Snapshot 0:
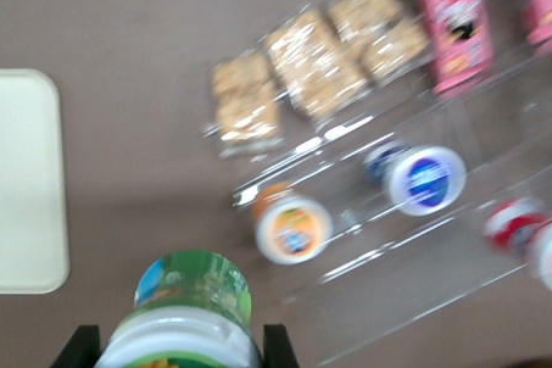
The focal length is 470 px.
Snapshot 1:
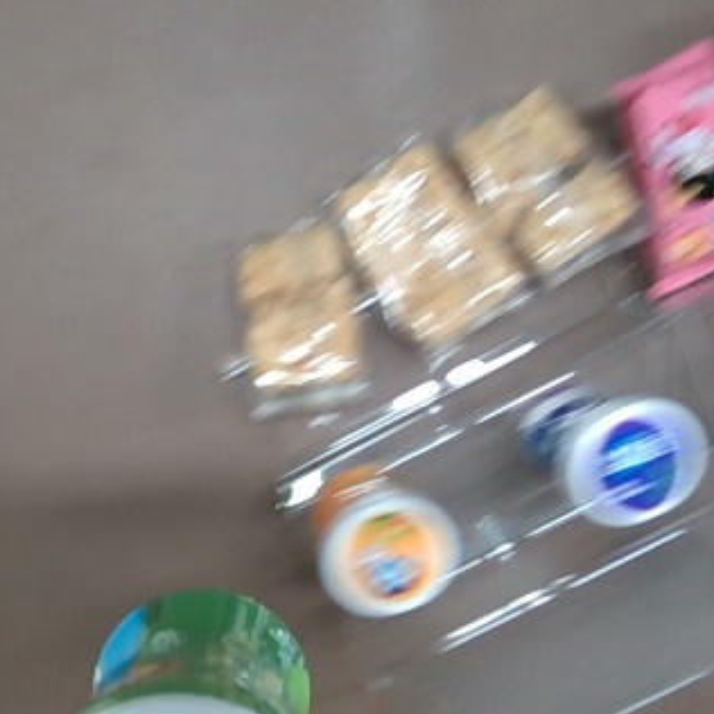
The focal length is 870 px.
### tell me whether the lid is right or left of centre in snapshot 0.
Right

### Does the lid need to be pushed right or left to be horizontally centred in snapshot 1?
Left

